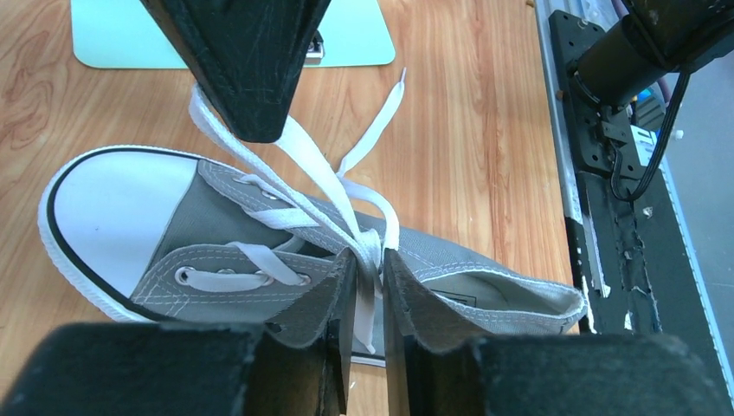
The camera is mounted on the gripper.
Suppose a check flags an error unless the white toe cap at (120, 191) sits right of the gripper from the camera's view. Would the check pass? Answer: No
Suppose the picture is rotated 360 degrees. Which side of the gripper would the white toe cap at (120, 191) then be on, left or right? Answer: Left
